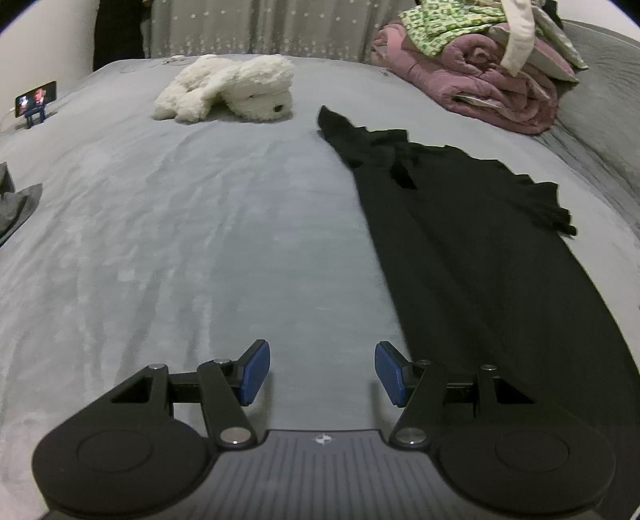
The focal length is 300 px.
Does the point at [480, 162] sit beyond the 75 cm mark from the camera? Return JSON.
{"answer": false}
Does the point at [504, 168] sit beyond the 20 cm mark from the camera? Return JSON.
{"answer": true}
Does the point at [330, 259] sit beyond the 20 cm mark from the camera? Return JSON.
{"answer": true}
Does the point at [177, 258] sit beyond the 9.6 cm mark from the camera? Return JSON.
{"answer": true}
